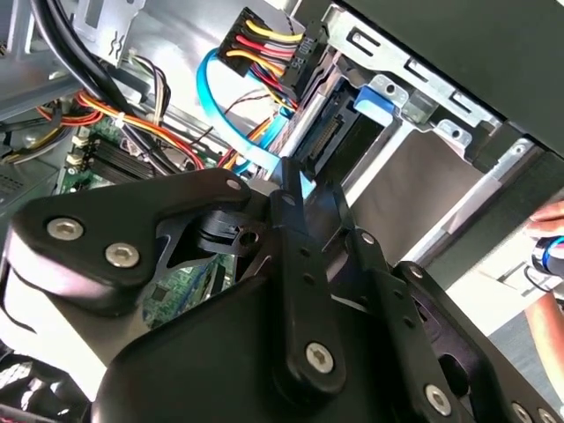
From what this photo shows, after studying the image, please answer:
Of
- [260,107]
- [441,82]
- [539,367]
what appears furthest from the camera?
[539,367]

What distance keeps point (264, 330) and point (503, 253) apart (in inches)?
15.15

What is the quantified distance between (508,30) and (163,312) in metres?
0.419

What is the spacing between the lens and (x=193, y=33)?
279 millimetres

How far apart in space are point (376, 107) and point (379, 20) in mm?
34

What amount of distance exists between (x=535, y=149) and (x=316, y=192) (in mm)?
91

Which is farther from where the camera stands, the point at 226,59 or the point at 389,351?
the point at 226,59

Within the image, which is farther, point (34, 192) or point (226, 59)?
point (34, 192)

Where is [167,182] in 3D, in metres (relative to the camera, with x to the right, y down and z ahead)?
(-0.031, -0.007, 0.095)

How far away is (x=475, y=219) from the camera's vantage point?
155 millimetres

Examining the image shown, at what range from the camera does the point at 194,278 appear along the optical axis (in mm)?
391

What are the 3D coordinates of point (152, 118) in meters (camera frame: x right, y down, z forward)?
(-0.092, -0.065, 0.248)

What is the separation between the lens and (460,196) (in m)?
0.160

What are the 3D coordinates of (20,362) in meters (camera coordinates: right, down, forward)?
(-0.244, 0.143, 0.322)

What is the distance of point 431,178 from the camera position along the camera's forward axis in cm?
22.0

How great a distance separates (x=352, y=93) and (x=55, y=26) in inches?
5.75

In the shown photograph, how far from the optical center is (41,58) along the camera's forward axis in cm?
21.3

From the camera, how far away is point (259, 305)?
0.078m

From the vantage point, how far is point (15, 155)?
12.13 inches

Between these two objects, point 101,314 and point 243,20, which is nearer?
point 101,314

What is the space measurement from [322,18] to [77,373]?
0.410 feet

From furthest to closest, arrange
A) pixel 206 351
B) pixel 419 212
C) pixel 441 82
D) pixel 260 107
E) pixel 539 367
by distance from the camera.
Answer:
pixel 539 367 → pixel 260 107 → pixel 419 212 → pixel 441 82 → pixel 206 351

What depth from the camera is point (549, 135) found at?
13.3 cm
